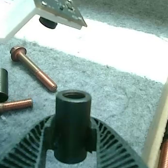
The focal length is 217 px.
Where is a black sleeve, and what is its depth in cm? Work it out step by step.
Location: (72, 109)
Edges: (71, 163), (77, 90)
Apparent size = √((77 − 71)² + (163 − 90)²) = 73 px
True size ≈ 4.1 cm
Distance from the camera = focal length × true size / apparent size = 217 × 4.1 / 73 = 12.2 cm
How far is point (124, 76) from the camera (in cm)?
25.9
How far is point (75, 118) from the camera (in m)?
0.11
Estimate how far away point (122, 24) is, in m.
0.33
